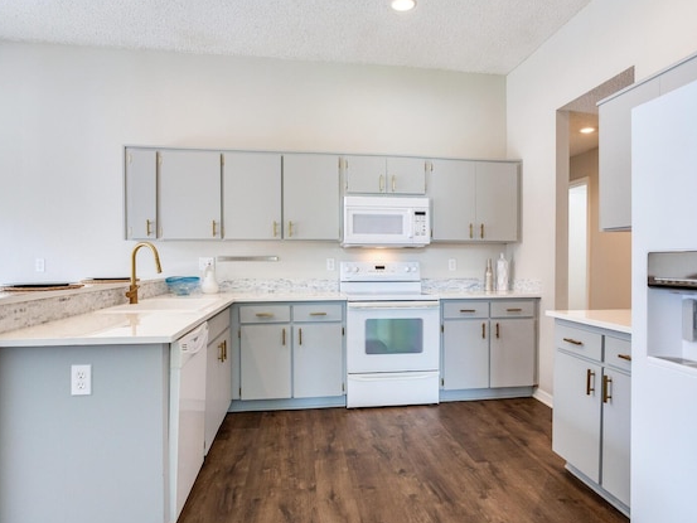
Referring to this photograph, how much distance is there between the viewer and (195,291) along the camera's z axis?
3.30m

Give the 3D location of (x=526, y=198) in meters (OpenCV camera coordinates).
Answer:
(1.61, -0.57, 3.47)

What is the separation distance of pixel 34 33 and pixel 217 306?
9.35ft

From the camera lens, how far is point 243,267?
11.4 ft

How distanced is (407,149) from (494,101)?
1.01 metres

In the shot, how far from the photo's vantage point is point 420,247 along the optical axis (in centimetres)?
364

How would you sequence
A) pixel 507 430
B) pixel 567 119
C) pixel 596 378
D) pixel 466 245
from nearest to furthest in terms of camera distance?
pixel 596 378 → pixel 507 430 → pixel 567 119 → pixel 466 245

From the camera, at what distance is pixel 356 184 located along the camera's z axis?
328 cm

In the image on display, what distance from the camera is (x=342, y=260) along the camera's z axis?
3.57 metres

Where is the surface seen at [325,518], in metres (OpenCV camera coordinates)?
(-0.10, 1.17, 1.71)

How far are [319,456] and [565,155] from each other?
9.58 feet

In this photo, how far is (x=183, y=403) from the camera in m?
1.58

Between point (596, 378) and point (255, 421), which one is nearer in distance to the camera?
point (596, 378)

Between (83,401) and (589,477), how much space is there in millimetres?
2319

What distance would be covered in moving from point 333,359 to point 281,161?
169 cm

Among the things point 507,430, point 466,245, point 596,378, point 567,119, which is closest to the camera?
point 596,378

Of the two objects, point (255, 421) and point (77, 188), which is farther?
point (77, 188)

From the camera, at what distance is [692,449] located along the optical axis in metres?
1.13

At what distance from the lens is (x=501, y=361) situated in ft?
10.5

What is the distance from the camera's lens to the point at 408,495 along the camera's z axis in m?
1.87

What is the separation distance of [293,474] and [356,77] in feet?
10.8

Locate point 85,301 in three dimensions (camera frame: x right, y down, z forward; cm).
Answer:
(-141, 22, 202)
